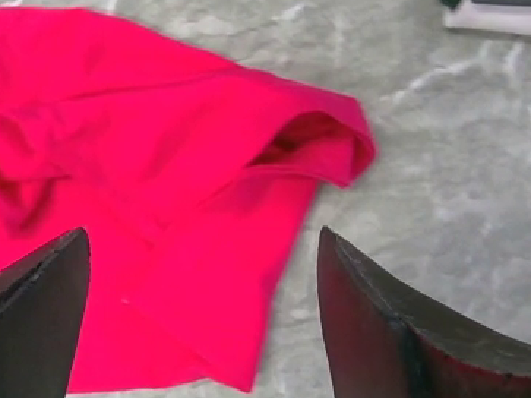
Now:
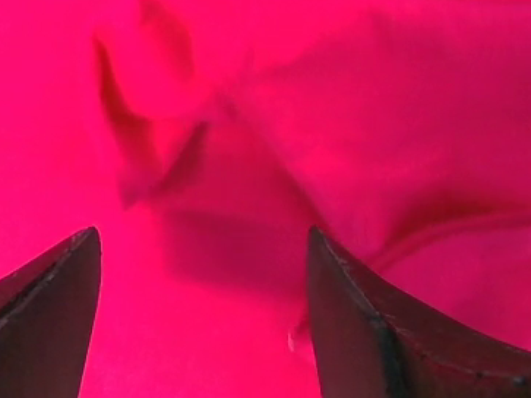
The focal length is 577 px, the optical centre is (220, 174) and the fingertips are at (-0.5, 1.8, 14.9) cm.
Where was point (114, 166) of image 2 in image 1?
[1, 212]
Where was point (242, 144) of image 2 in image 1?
[74, 187]
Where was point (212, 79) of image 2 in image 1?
[44, 152]
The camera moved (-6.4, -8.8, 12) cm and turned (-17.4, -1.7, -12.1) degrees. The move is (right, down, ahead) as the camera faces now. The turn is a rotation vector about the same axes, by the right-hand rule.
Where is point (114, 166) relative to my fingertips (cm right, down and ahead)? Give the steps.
Match in image 1: (1, 212)
Lens distortion: small
Without the rotation = (1, 212) rotated by (17.4, 1.7, 12.1) degrees = (28, -11)
Shift in y = -11 - 166 = -177 px
Pixels from centre = -11 - 174 = -185 px
Depth = (focal length * move down - pixels from centre * move ahead) / shift = (577 * (-8.8) - (-185) * 12) / (-177) = (-5077.6 - (-2220)) / (-177) = -2857.6 / (-177) = 16.1 cm
Right of the camera = (x - centre x) * depth / focal length = (114 - 220) * 16.1 / 577 = -3.0 cm
Down from the camera = (y - centre y) * depth / focal length = (166 - 174) * 16.1 / 577 = -0.2 cm
Offset = (right, down, depth) - fingertips = (-3.0, -0.2, 16.1) - (-0.5, 1.8, 14.9) = (-2.5, -2.0, 1.2) cm
Between the fingers? no
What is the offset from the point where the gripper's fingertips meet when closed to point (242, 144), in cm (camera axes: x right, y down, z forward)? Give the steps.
Match in image 1: (74, 187)
Lens distortion: small
Without the rotation = (74, 187) rotated by (17.4, 1.7, 12.1) degrees = (105, -22)
Shift in y = -22 - 144 = -166 px
Pixels from centre = -22 - 174 = -196 px
Depth = (focal length * move down - pixels from centre * move ahead) / shift = (577 * (-8.8) - (-196) * 12) / (-166) = (-5077.6 - (-2352)) / (-166) = -2725.6 / (-166) = 16.4 cm
Right of the camera = (x - centre x) * depth / focal length = (242 - 220) * 16.4 / 577 = 0.6 cm
Down from the camera = (y - centre y) * depth / focal length = (144 - 174) * 16.4 / 577 = -0.9 cm
Offset = (right, down, depth) - fingertips = (0.6, -0.9, 16.4) - (-0.5, 1.8, 14.9) = (1.1, -2.7, 1.5) cm
Between the fingers? no
